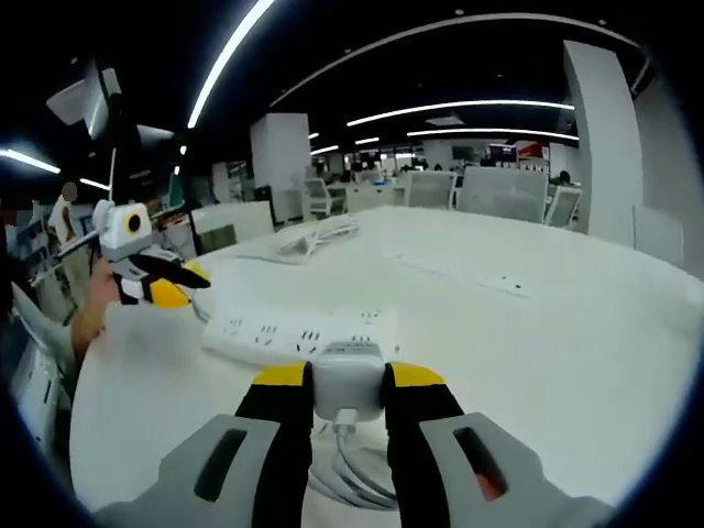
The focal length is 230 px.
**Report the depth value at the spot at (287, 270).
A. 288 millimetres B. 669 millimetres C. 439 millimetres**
C

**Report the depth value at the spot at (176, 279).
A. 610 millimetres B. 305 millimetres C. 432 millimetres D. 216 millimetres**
D

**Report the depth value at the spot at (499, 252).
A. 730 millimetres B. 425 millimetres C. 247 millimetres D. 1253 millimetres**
B

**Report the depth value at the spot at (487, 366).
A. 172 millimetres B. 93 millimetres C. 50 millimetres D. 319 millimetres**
A

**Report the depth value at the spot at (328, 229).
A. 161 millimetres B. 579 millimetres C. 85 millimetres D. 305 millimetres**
B

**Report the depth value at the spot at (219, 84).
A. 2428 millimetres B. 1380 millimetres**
A

